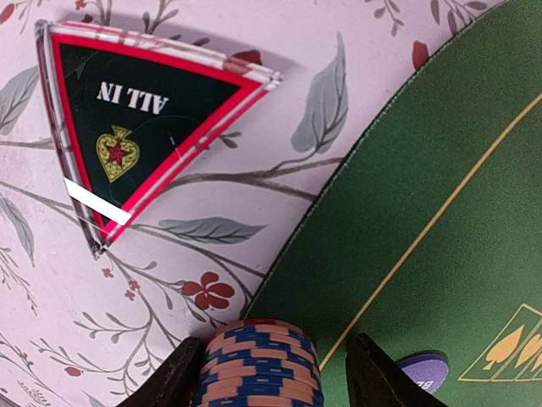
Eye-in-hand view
### If the purple disc @ x=426, y=369 is the target, is a leftward correction in the camera view the wrong move?
A: yes B: no
A: yes

### Which border of the image, right or left, is nearer to the dark triangular marker @ x=138, y=102?
A: right B: left
B: left

### Hauling the purple disc @ x=426, y=369 over to the dark triangular marker @ x=138, y=102, which side of the purple disc @ x=426, y=369 is the trailing side, left or right?
A: left B: right
B: right

### If a point cloud filter discards everything nearer than a cutoff distance, which of the dark triangular marker @ x=138, y=102 or the purple disc @ x=426, y=369 could survive while the other is cut?
A: the purple disc B: the dark triangular marker
A: the purple disc

